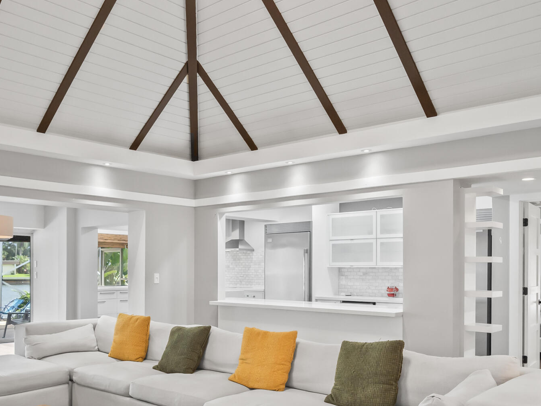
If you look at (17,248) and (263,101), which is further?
(17,248)

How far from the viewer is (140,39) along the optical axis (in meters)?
5.40

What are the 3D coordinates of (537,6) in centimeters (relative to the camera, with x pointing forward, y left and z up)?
(434, -177, 130)

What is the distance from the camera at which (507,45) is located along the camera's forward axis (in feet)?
15.3

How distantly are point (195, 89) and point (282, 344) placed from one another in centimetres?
320

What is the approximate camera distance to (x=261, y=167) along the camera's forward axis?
6.69 meters

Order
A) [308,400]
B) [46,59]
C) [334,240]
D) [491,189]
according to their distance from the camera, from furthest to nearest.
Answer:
[334,240] > [491,189] > [46,59] > [308,400]

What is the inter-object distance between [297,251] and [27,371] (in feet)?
19.1

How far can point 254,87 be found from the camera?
6005mm

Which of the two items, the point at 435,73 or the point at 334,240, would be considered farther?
the point at 334,240

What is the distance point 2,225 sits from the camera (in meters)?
6.16

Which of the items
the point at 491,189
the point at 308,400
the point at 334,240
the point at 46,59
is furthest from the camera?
the point at 334,240

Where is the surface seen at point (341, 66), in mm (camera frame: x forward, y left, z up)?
(5394, -597, 1176)

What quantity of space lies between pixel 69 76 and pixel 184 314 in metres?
3.34

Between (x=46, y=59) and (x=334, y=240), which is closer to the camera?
(x=46, y=59)

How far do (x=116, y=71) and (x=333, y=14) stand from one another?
2.08m

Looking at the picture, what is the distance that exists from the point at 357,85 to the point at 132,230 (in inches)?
127

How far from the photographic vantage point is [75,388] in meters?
4.67

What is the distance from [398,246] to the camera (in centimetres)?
827

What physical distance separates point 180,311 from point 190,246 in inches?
33.3

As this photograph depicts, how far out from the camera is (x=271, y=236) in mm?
10208

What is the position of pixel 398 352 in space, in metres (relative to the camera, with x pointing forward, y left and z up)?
(3.59, -0.76, -0.92)

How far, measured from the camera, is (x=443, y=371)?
3493 millimetres
